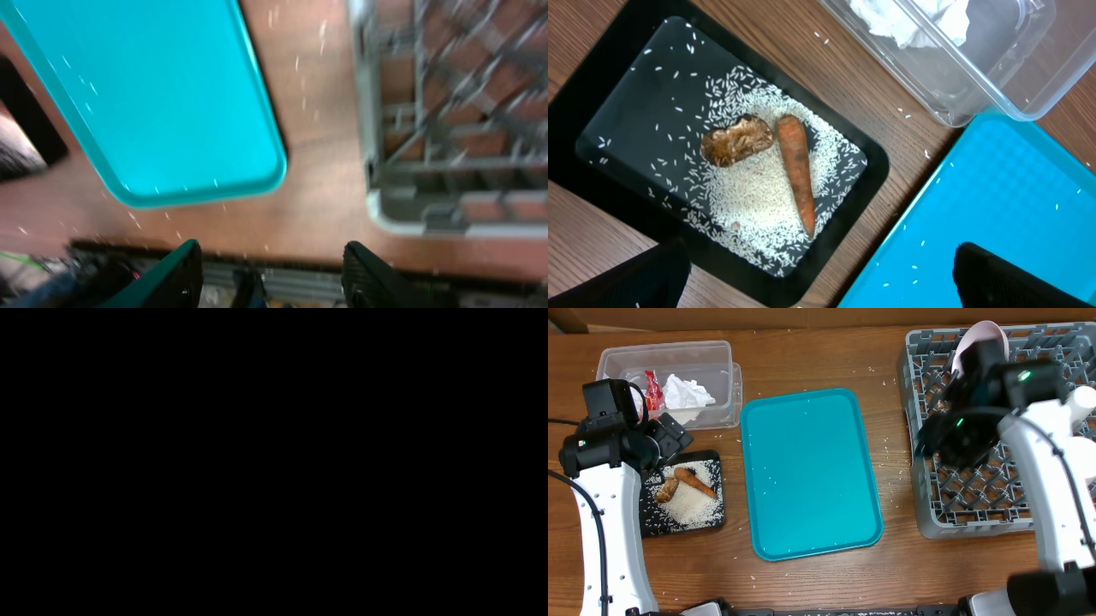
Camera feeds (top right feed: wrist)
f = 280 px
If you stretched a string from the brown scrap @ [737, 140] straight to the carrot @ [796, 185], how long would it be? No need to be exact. about 70 millimeters
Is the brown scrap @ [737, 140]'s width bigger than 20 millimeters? yes
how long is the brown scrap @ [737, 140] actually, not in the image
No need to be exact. about 66 millimeters
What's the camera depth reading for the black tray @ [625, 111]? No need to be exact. about 263 millimeters
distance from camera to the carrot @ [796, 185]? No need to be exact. about 270 millimeters
